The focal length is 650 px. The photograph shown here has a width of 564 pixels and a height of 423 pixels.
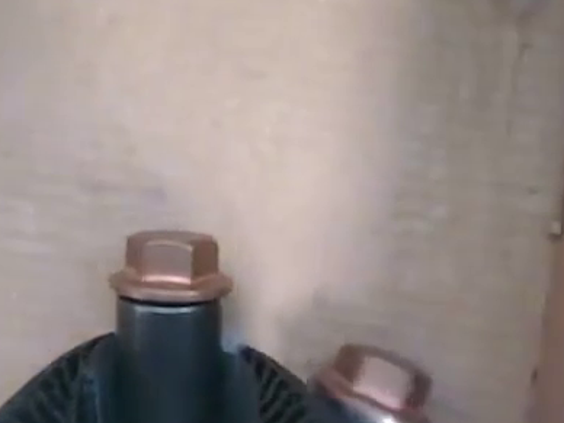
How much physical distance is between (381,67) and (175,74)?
4.3 cm

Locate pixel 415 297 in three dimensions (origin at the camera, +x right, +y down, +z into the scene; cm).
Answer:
(2.7, 1.8, 13.5)

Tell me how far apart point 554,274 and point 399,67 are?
0.05 metres

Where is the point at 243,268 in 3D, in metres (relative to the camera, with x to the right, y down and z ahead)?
(-0.008, 0.012, 0.134)

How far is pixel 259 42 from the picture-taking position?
13.7 centimetres

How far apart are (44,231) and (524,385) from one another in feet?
0.34

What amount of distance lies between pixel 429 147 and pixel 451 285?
0.03m

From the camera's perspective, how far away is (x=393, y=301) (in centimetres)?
13.5

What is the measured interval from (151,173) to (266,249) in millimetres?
29

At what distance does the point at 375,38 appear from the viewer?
136 mm

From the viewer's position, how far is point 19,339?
13.6 centimetres

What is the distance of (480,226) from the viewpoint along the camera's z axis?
136mm

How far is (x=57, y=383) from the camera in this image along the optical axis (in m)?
0.10

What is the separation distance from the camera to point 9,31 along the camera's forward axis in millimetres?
137

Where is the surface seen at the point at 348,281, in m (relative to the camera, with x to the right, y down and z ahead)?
(0.014, 0.014, 0.135)

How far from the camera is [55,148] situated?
0.14 meters

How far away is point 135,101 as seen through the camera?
138 millimetres
